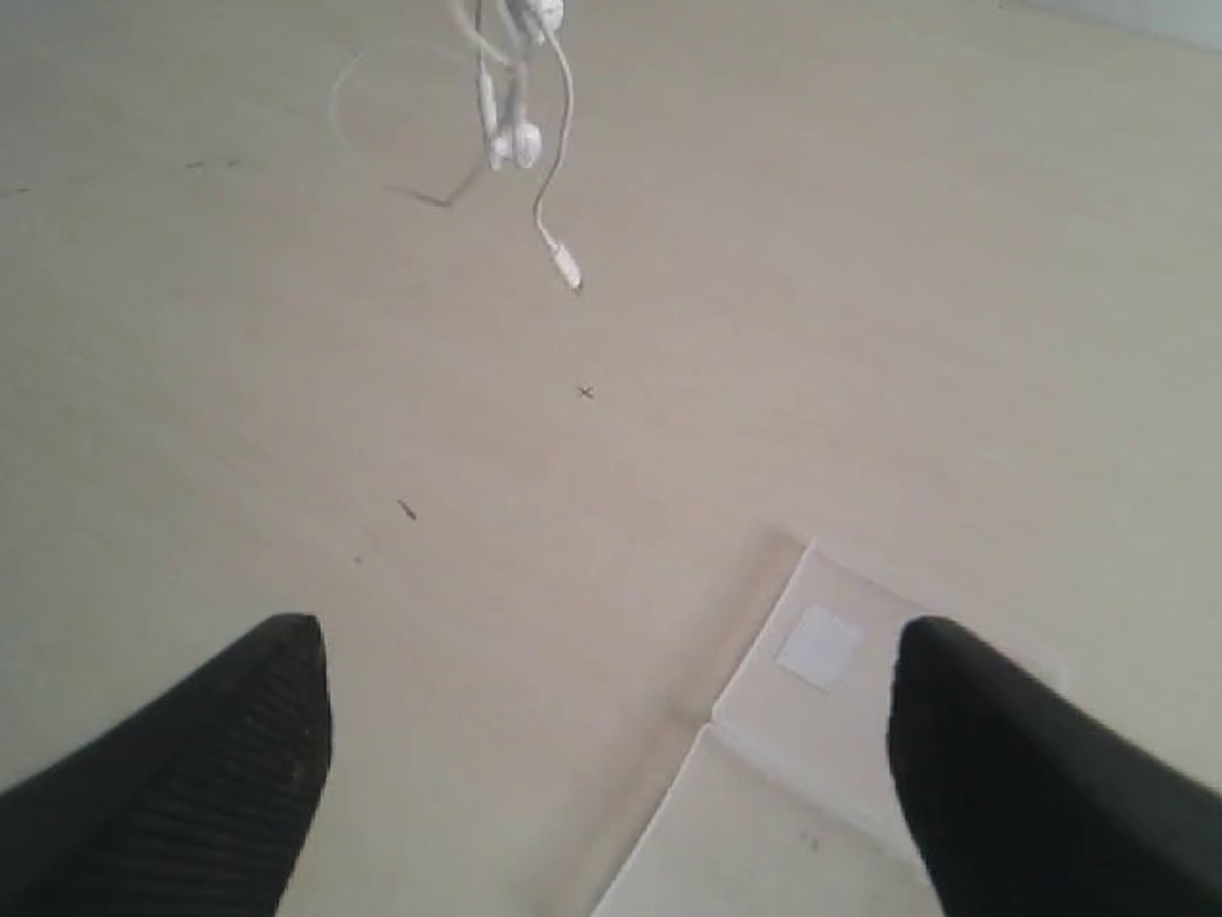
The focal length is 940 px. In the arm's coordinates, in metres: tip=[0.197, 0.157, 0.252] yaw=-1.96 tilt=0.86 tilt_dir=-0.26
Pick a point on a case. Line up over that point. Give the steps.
Case: pixel (764, 698)
Spot straight below the gripper: (706, 854)
Error right in the image ≈ 0.027 m
Error up in the image ≈ 0.059 m
Image right, in the arm's axes = (cos(yaw), sin(yaw)) = (cos(-1.96), sin(-1.96)) = (-0.379, -0.925)
Image up, in the arm's axes = (-sin(yaw), cos(yaw)) = (0.925, -0.379)
Move = error right × image right + error up × image up = 0.027 × (-0.379, -0.925) + 0.059 × (0.925, -0.379) = (0.044, -0.047) m
Target = tip + move = (0.197, 0.157) + (0.044, -0.047) = (0.241, 0.110) m
Distance to move = √(0.044² + (-0.047)²) = 0.064 m
Already lined up (within 0.02 m)? 0.064 ≥ 0.02, so no
